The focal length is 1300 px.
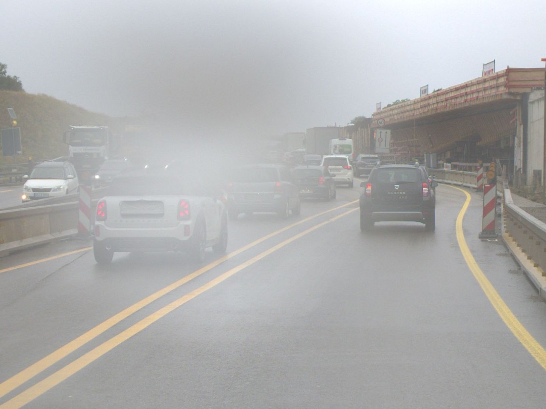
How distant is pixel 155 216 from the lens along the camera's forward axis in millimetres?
20676

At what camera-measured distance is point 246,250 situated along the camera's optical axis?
24.5 meters

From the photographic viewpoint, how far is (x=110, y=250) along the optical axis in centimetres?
2064

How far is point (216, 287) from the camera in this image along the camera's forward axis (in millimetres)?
17186

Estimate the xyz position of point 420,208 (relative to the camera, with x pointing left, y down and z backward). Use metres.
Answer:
(-3.32, 0.09, -29.20)

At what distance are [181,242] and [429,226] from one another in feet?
31.9

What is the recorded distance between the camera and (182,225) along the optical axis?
67.9 feet

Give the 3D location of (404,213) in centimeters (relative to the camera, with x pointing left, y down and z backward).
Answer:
(-304, 22, -3012)

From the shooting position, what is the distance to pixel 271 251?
78.4ft

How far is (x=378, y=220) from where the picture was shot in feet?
99.4

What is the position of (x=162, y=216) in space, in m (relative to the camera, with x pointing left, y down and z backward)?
(1.76, 0.18, -20.70)

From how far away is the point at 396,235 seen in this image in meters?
29.1

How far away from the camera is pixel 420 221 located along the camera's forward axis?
30990mm

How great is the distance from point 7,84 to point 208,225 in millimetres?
3806
